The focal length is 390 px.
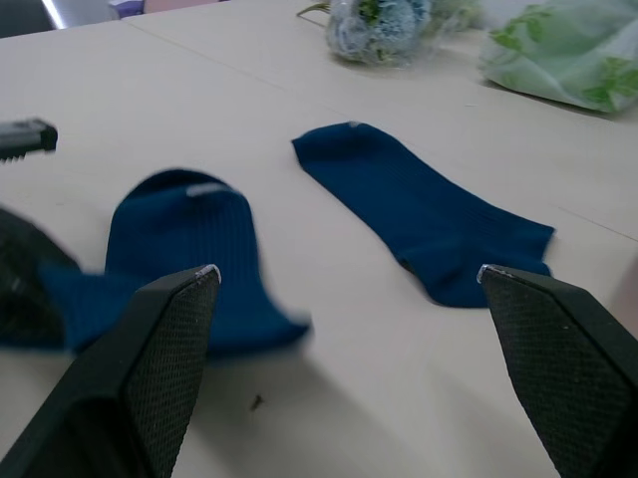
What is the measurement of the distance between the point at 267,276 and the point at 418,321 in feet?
0.26

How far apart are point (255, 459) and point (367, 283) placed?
100mm

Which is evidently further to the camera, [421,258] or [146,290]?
[421,258]

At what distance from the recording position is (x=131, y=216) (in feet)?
0.69

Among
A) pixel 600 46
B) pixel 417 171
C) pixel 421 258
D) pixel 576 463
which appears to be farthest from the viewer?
pixel 600 46

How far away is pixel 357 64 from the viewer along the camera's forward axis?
461mm

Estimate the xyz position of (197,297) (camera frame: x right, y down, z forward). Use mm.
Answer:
(-27, 13, 87)

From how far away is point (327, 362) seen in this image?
16.7 cm

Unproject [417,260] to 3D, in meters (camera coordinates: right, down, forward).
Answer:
(0.053, 0.012, 0.207)

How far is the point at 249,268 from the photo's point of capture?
0.665 ft

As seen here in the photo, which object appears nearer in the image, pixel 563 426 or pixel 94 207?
pixel 563 426

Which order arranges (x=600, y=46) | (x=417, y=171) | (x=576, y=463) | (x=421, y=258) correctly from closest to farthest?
1. (x=576, y=463)
2. (x=421, y=258)
3. (x=417, y=171)
4. (x=600, y=46)

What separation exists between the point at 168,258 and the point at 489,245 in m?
0.18

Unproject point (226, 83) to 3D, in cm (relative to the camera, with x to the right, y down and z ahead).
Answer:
(-9.6, -16.4, 40.8)

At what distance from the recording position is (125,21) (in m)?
0.59

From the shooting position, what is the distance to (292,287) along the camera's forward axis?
0.20m

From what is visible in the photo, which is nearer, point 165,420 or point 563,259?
point 165,420

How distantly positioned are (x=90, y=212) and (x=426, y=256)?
20.2 cm

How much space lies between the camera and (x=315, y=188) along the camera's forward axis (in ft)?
0.88

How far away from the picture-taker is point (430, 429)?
141mm

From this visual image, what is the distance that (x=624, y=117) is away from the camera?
0.38 meters

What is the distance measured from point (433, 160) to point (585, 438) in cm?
25.9

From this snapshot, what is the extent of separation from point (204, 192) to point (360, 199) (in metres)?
0.10
